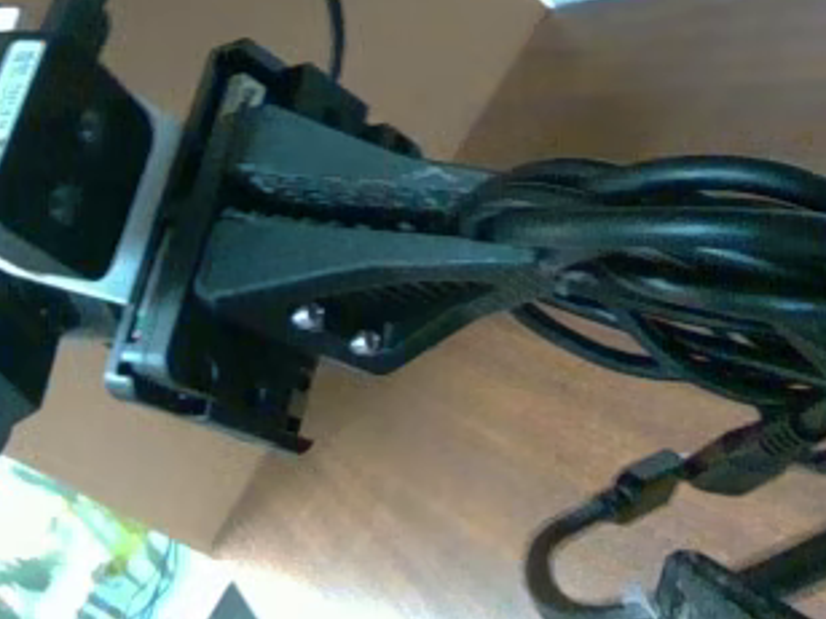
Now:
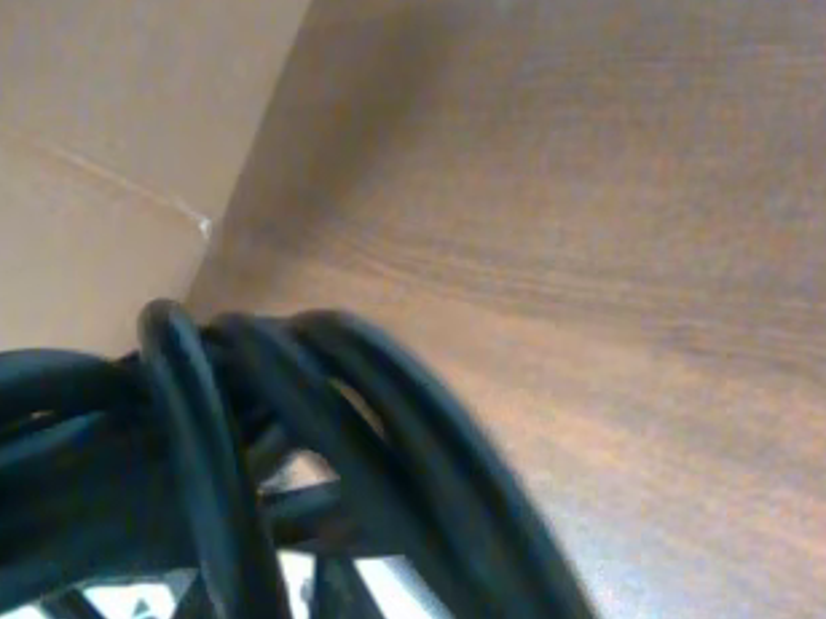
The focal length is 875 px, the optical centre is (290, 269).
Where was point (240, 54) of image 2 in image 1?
[430, 116]
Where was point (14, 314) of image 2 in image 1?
hidden
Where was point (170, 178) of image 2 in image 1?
hidden
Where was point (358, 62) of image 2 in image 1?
[550, 139]
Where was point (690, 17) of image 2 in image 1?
out of view
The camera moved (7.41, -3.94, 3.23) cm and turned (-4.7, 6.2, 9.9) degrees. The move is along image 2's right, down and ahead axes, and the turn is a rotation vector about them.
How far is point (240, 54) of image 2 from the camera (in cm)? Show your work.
Match in image 1: (430, 116)
Lens distortion: small
Without the rotation = (430, 116) rotated by (4.7, -6.2, -9.9) degrees = (302, 29)
Parallax in x = 302 - 240 = 62 px
Pixels from centre = 302 - 290 = 12 px
Depth = (focal length · move right - pixels from centre · move ahead) / parallax = (875 · 7.41 - 12 · 3.23) / 62 = (6483.75 - 38.76) / 62 = 6444.99 / 62 = 104.0 cm
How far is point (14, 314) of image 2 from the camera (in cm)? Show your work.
Match in image 1: hidden, so can't triangulate
Depth by eye ≈ 94.6 cm
